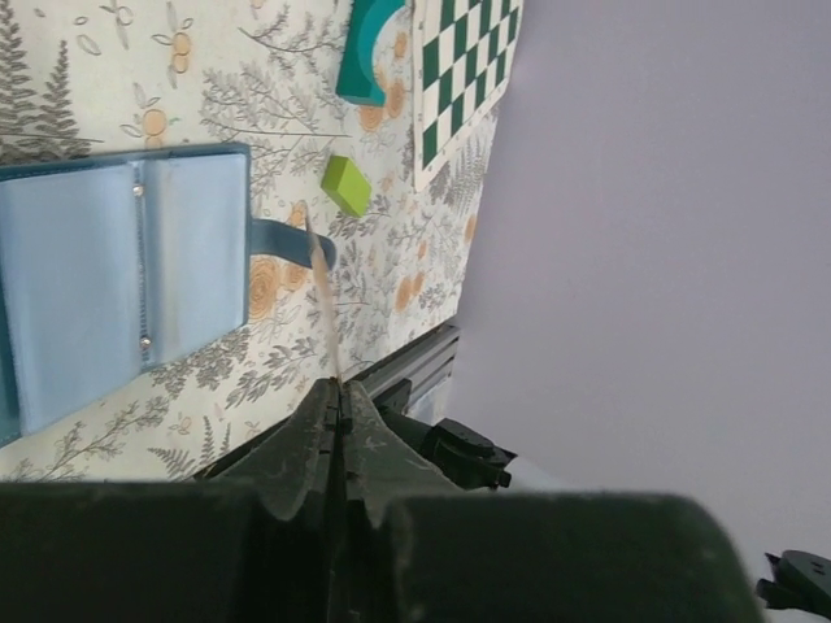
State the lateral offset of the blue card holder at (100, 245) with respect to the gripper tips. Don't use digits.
left ninety-four millimetres
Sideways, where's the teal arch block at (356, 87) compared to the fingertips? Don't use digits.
right nine millimetres
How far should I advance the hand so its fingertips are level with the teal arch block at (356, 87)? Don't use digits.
two hundred sixty millimetres
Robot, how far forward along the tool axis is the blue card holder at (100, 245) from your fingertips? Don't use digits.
eighty millimetres
